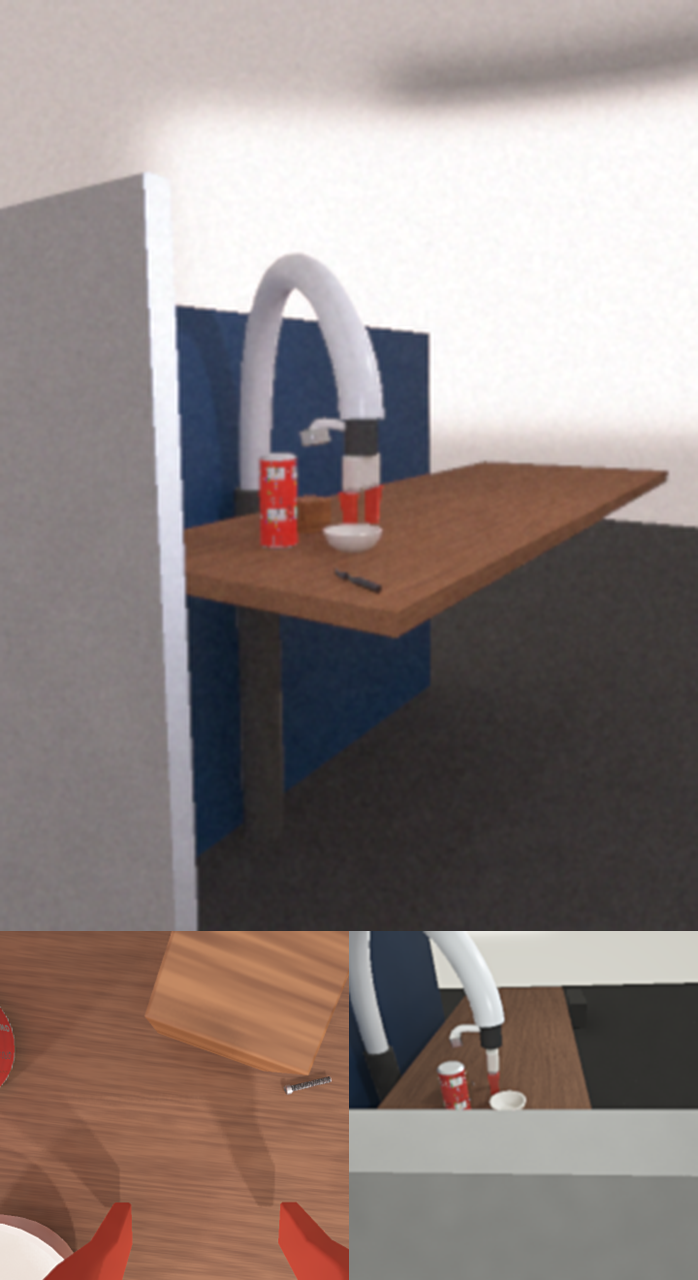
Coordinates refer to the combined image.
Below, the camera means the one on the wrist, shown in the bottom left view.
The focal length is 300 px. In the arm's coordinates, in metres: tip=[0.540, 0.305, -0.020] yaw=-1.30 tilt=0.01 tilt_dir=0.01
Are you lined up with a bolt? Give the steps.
Bolt: at (307, 1084)
Where the gripper would land: (203, 1208)
Gap right in the image ≈ 0.047 m
Gap up in the image ≈ 0.062 m
Image right, in the arm's axes = (cos(yaw), sin(yaw)) = (cos(-1.30), sin(-1.30)) = (0.267, -0.964)
Image up, in the arm's axes = (-sin(yaw), cos(yaw)) = (0.964, 0.267)
Move = gap right × image right + gap up × image up = 0.047 × (0.267, -0.964) + 0.062 × (0.964, 0.267) = (0.072, -0.029) m
New position = tip + move = (0.540, 0.305) + (0.072, -0.029) = (0.612, 0.276) m
Length of the move = √(0.072² + (-0.029)²) = 0.078 m
Lined up (within 0.02 m)? 0.078 ≥ 0.02, so no
